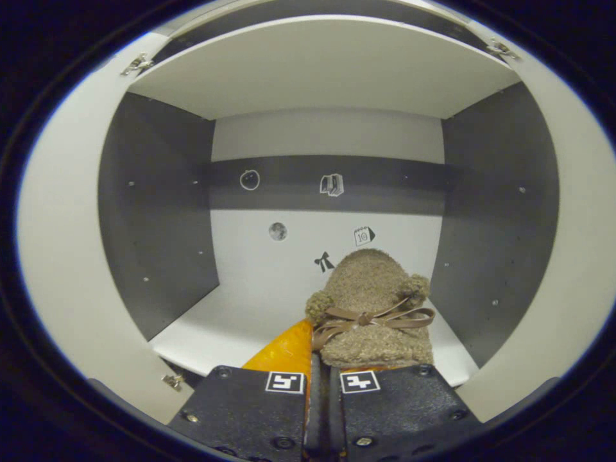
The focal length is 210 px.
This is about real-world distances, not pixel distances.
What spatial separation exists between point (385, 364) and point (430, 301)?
15.43 inches

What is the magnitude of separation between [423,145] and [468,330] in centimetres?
39.3

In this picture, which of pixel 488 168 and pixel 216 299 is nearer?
pixel 488 168

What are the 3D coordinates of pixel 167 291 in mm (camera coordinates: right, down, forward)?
(-247, 116, 279)

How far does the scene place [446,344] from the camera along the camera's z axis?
228 millimetres

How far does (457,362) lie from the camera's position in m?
0.180

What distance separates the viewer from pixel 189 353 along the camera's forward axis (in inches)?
8.59

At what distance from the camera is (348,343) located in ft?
0.282

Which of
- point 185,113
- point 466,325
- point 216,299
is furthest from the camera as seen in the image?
point 216,299

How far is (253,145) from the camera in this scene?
377 mm

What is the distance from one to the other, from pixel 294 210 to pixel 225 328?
0.935ft

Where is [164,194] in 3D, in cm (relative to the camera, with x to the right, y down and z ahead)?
(-24.1, -7.0, 27.5)

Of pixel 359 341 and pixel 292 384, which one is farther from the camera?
pixel 359 341

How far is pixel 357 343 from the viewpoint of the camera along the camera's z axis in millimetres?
85

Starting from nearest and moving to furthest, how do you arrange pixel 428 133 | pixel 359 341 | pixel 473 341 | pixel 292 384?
1. pixel 292 384
2. pixel 359 341
3. pixel 473 341
4. pixel 428 133

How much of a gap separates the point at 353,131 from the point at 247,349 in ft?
1.562

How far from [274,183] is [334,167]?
0.120 m

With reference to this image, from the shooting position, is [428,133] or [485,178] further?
[428,133]

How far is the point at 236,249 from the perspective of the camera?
42.4 centimetres

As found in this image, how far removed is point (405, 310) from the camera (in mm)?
104

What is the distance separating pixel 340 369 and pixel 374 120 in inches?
17.07

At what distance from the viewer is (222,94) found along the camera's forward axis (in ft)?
0.821

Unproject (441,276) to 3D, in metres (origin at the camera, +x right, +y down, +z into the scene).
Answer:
(0.268, 0.104, 0.341)
